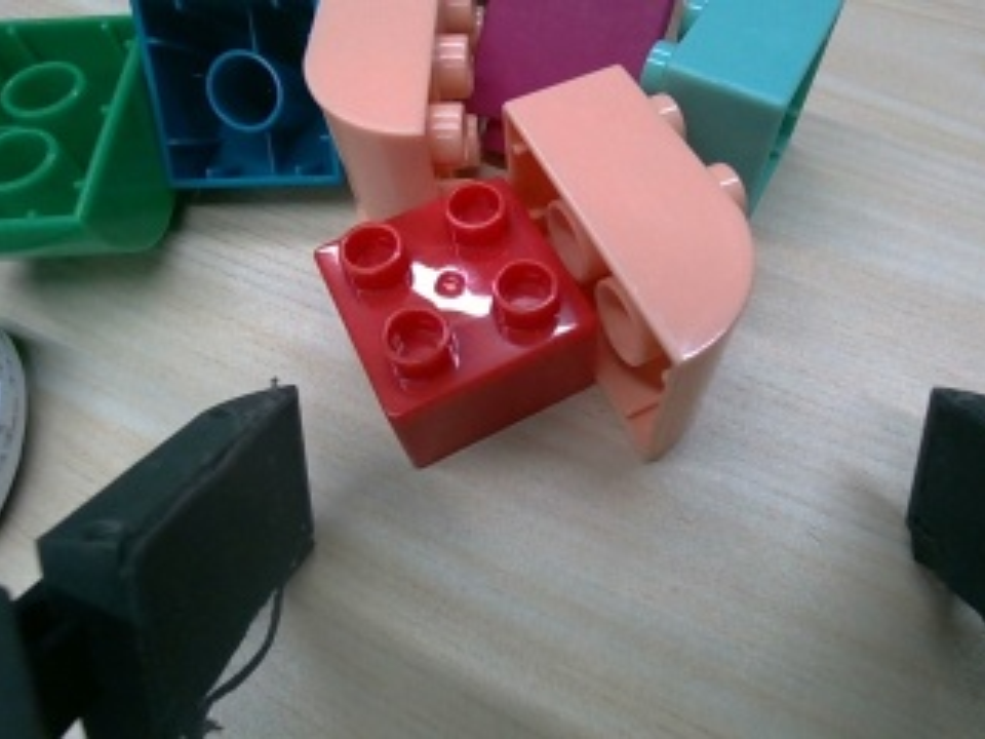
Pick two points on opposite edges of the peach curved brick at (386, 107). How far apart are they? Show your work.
Physical size: about 1.9 cm
Opposite edges: (325, 109), (460, 106)
Apparent size = sqrt((460 - 325)^2 + (109 - 106)^2) = 135 px
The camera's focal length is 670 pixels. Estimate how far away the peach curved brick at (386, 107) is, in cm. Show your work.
Distance = focal length * physical size / apparent size = 670 * 1.9 / 135 = 9.4 cm
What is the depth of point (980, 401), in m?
0.076
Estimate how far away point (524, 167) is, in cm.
9.8
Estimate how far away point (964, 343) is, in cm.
11.3
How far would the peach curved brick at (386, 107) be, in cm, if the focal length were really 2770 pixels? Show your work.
Distance = focal length * physical size / apparent size = 2770 * 1.9 / 135 = 39.0 cm
